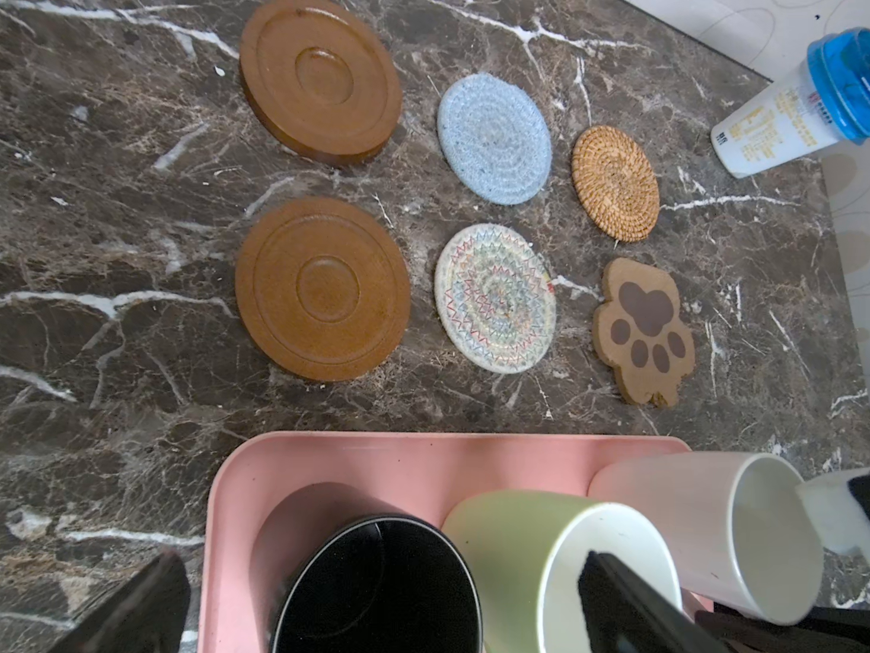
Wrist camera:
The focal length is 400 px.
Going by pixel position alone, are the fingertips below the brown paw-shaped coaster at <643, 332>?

Yep.

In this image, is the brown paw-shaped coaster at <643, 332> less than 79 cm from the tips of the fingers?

Yep.

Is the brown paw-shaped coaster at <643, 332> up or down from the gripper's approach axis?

Down.

